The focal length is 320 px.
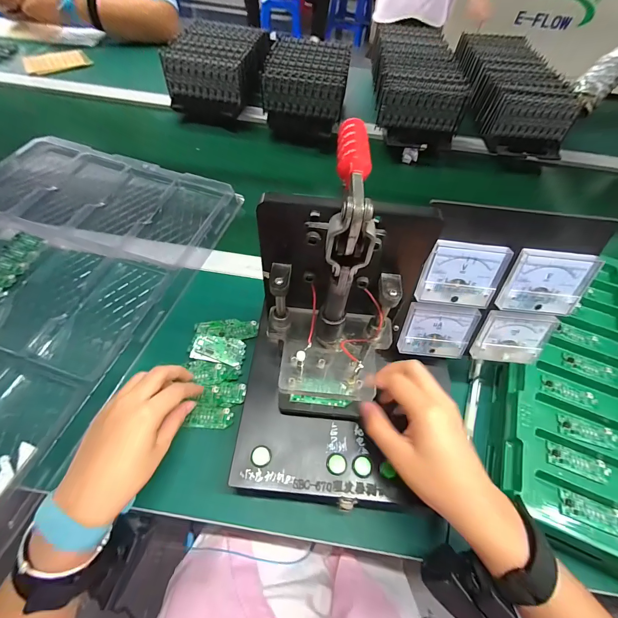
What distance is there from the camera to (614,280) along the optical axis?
0.466 metres

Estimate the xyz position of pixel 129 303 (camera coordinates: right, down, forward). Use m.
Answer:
(-0.243, -0.008, 0.429)

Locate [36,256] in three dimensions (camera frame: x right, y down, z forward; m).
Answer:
(-0.394, -0.076, 0.457)

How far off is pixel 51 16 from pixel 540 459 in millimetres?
1320

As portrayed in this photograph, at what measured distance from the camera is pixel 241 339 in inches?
16.05

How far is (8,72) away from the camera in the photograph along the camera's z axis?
724 mm

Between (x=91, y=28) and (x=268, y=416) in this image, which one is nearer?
(x=268, y=416)

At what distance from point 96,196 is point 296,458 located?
53.5cm

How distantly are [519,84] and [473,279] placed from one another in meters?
0.645

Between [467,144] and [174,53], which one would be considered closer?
[174,53]

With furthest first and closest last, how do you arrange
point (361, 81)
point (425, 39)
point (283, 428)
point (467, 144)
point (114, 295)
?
point (361, 81)
point (425, 39)
point (467, 144)
point (114, 295)
point (283, 428)

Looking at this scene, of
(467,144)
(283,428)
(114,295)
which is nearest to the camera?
(283,428)

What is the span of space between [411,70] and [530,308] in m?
0.637

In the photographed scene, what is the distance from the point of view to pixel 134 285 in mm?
446

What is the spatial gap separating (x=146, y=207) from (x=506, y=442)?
0.598 meters

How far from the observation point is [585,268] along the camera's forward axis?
0.272 m

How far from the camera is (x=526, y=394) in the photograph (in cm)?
34.2

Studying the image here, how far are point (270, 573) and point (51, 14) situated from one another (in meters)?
1.271

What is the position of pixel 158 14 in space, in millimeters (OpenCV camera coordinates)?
(-414, -807, 869)

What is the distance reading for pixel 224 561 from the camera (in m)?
0.391

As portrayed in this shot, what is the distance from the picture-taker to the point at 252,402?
31.7cm

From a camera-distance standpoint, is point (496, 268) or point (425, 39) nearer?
point (496, 268)

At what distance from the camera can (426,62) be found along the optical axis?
27.36 inches
